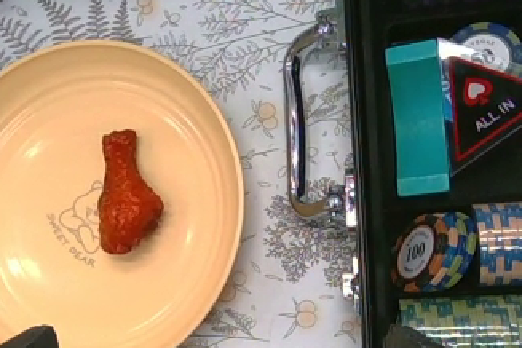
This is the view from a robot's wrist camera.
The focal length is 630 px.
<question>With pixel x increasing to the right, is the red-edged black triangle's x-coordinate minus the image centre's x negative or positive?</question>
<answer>Positive.</answer>
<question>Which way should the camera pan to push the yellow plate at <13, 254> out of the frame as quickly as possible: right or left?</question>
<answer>Right.</answer>
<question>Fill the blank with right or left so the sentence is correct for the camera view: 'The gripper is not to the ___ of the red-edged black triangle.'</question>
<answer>Right.</answer>
